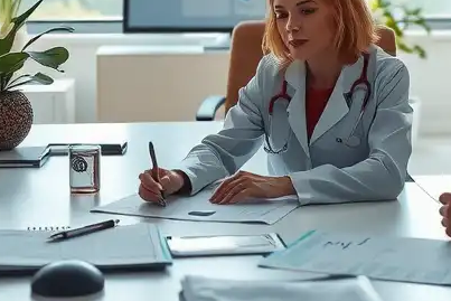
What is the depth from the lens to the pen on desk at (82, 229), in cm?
167.4
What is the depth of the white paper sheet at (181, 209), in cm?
186.6
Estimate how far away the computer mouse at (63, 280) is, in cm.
140.8
